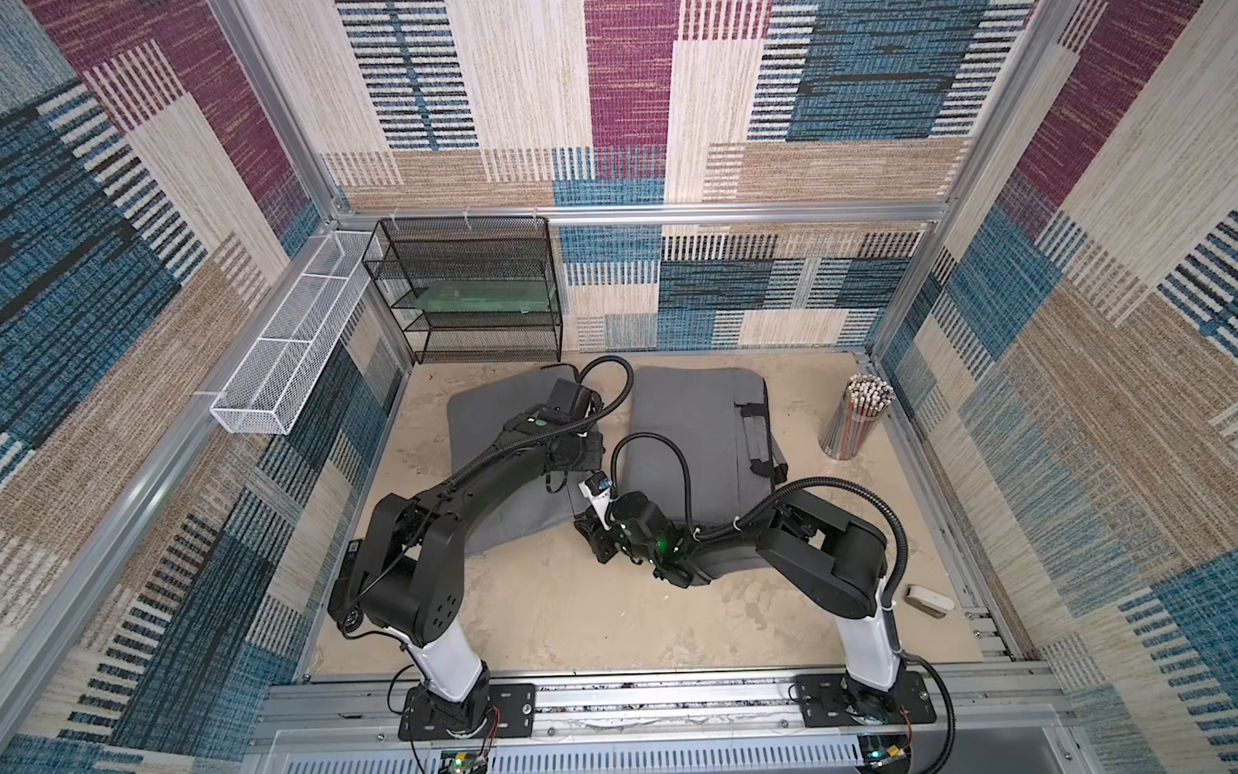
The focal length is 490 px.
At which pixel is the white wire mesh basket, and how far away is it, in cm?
(262, 392), 71.3 cm
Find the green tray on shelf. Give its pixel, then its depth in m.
(487, 297), 0.951 m
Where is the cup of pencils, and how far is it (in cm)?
(865, 398), 90.0 cm
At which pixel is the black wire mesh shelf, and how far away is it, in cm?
(463, 289), 99.6 cm
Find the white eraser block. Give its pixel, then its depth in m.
(933, 604), 0.815 m
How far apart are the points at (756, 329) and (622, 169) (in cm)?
53.2
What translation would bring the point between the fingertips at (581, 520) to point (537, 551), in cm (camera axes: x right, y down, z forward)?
-8.2, 5.6, -0.8
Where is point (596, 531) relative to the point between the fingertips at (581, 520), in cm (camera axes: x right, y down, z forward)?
3.3, -0.6, -10.0
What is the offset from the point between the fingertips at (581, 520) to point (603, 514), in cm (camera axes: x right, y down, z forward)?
4.5, -3.6, -10.8
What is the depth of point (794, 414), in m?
1.120
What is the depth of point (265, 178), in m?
0.788
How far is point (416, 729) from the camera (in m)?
0.733
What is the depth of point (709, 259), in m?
1.074
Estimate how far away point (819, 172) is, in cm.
91.9
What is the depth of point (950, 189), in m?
0.941
